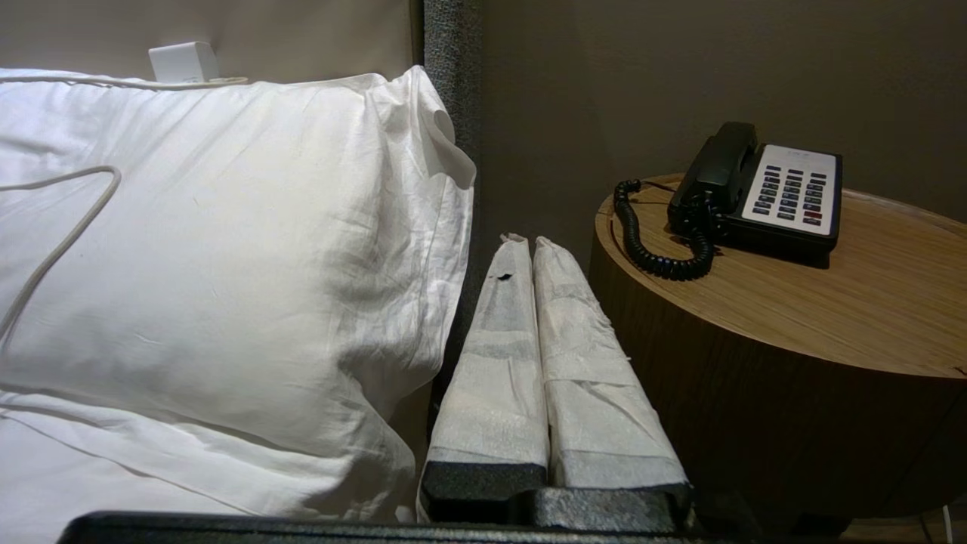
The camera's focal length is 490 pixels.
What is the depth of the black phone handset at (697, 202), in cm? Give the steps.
Real size ≈ 23.4 cm
Edge pixels: (618, 216), (840, 179)
Size in pixels = √((840 - 618)² + (216 - 179)²) = 225 px
Distance from the camera = focal length × real size / size in pixels = 490 × 23.4 / 225 = 51.0 cm
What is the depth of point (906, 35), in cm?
63.4
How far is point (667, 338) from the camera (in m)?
0.407
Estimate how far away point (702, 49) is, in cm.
66.4
